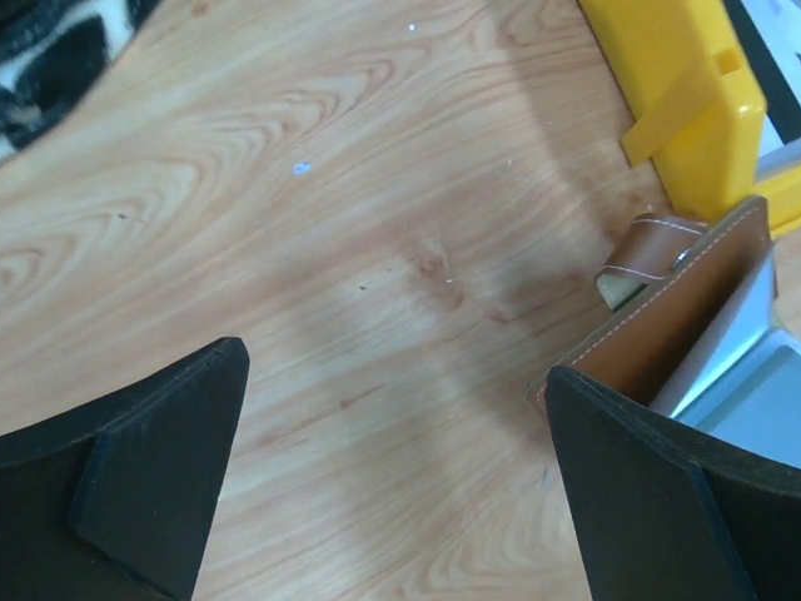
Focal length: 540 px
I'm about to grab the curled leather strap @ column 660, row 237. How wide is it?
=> 1.7 centimeters.
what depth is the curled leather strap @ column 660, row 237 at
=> 16.4 centimeters.
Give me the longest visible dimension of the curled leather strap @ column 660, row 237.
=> 3.3 centimeters.
